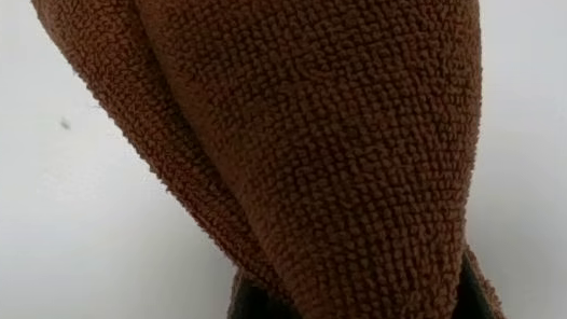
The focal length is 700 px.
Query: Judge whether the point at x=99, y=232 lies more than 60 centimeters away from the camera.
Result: No.
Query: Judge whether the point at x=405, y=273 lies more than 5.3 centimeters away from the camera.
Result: Yes.
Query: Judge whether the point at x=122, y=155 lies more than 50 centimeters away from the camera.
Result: No.
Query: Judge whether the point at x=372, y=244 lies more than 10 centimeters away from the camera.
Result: No.
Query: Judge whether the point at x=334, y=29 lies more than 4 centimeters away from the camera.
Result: Yes.
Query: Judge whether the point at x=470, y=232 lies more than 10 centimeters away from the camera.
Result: Yes.
